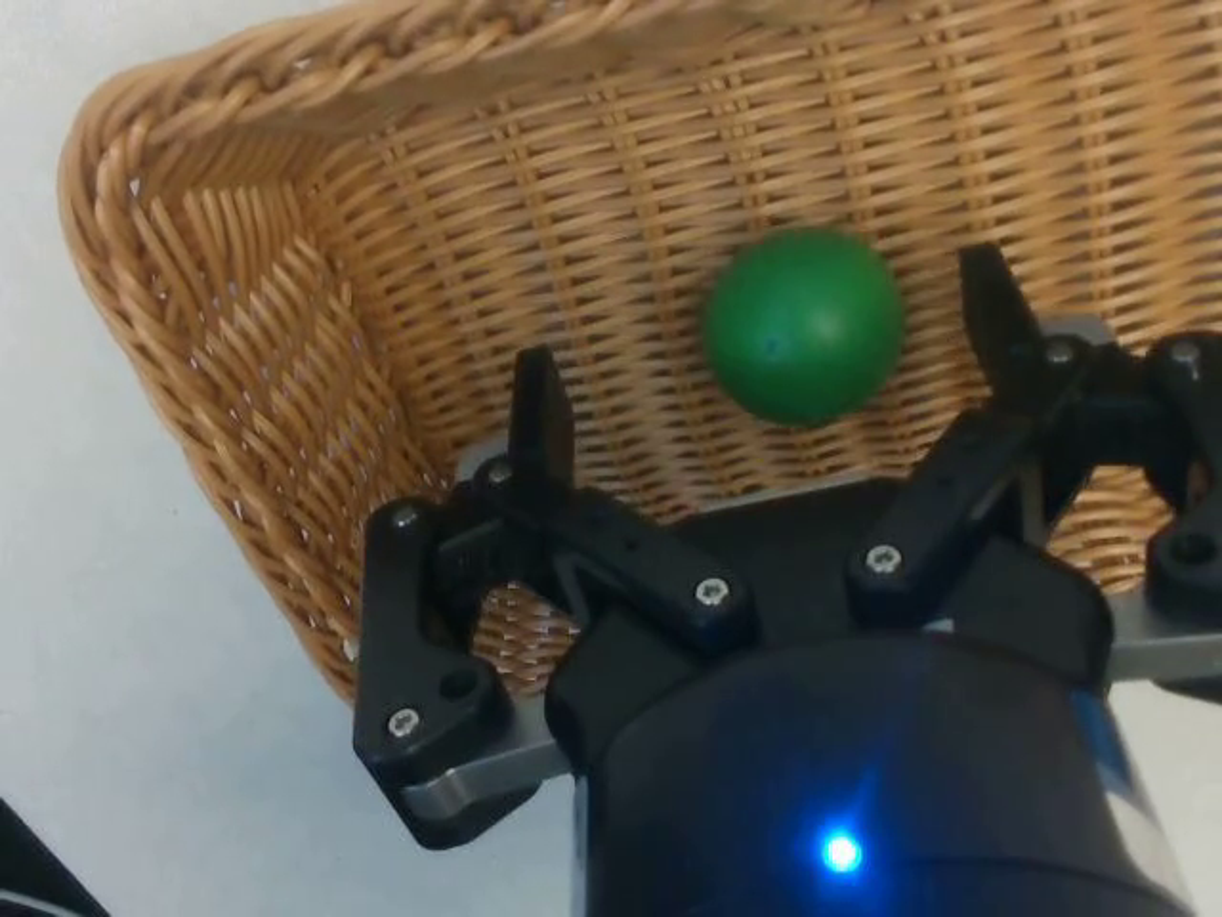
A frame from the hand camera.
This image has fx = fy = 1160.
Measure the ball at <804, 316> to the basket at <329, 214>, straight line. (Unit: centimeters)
I'd say 11.7 cm.
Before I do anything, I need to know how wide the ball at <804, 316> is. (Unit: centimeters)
The ball at <804, 316>: about 4.5 cm.
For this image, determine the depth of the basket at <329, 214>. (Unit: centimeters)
Maybe 28.0 cm.
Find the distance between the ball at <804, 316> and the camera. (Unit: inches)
The depth is 9.9 in.
